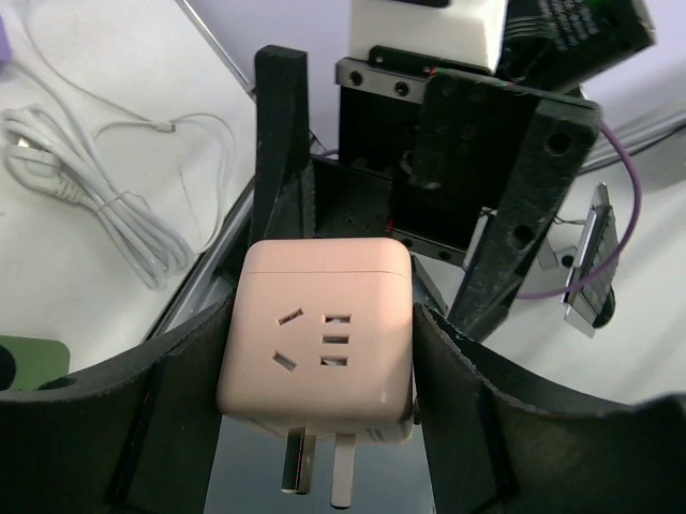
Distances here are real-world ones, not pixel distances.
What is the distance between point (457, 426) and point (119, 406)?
6.6cm

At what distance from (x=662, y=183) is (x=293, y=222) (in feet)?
2.868

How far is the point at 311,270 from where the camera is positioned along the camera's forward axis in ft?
0.434

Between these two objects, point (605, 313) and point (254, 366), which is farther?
point (605, 313)

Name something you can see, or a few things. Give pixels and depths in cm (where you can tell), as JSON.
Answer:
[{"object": "pale pink cube adapter", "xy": [319, 328], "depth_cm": 12.1}, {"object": "coiled white cable", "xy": [102, 203]}]

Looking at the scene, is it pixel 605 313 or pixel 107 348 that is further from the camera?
pixel 605 313

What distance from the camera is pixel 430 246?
211mm

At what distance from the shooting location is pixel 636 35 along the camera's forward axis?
6.97 inches

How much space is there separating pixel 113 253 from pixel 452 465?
0.351 metres

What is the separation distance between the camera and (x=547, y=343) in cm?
110.8

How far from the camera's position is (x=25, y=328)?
0.286 m

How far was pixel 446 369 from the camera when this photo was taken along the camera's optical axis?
9.9 cm

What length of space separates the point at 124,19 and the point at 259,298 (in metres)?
0.492

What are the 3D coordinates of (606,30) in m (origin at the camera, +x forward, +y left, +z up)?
(0.179, -0.114, 0.099)

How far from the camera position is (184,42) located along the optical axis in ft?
1.784

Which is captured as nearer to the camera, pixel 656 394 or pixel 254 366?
pixel 254 366

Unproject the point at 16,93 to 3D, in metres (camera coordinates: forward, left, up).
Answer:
(0.337, 0.264, 0.135)

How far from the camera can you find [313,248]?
136 mm
